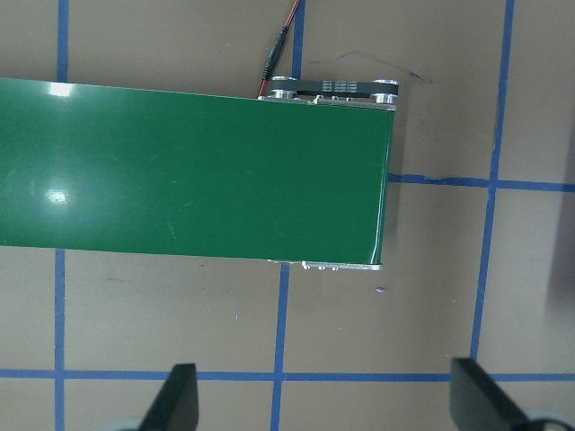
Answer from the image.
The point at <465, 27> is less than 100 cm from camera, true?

yes

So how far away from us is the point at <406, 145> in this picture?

In this image, the depth of the point at <406, 145> is roughly 47.0 cm.

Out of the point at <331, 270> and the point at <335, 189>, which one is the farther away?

In this photo, of the point at <331, 270> and the point at <335, 189>, the more distant one is the point at <331, 270>.

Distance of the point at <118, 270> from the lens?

In camera coordinates, the point at <118, 270> has a depth of 45.5 cm.

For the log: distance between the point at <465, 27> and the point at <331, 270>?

The distance separating the point at <465, 27> and the point at <331, 270> is roughly 31.1 cm.

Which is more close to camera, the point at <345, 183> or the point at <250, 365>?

Between the point at <345, 183> and the point at <250, 365>, the one more in the foreground is the point at <345, 183>.

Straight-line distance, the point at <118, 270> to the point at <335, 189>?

The distance from the point at <118, 270> to the point at <335, 189> is 25.4 cm.

